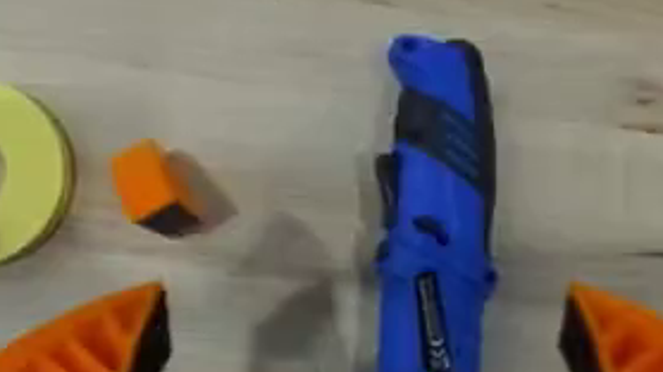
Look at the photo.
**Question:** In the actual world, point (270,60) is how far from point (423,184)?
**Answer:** ~10.3 centimeters

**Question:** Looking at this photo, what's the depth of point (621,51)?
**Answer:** ~43.7 centimeters

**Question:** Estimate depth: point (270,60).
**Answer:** ~43.3 centimeters

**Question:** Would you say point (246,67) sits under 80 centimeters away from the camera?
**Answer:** yes

